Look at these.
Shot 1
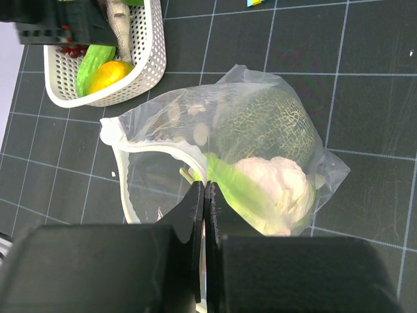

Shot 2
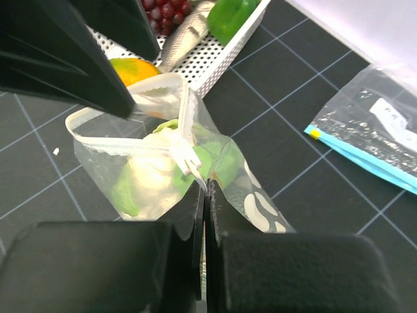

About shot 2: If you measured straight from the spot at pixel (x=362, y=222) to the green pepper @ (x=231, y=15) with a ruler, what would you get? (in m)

0.346 m

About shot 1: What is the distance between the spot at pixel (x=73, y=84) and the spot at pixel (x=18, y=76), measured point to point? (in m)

0.263 m

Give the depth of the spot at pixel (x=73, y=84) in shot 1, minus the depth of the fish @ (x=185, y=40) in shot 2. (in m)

0.091 m

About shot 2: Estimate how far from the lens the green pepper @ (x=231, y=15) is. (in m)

0.380 m

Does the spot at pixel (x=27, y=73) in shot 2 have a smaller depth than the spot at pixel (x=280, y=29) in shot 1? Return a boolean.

true

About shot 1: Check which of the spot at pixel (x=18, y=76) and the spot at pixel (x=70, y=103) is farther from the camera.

the spot at pixel (x=18, y=76)

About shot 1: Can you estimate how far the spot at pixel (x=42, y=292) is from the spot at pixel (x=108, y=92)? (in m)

0.422 m

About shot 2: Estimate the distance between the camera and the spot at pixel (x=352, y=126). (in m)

0.366 m

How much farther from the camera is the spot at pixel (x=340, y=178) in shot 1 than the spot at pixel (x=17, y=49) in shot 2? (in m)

0.225 m

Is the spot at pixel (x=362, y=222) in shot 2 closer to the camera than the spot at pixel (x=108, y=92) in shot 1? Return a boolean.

true

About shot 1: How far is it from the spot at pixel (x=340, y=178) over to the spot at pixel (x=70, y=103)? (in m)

0.435 m

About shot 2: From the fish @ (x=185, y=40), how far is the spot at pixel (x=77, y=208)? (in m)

0.309 m

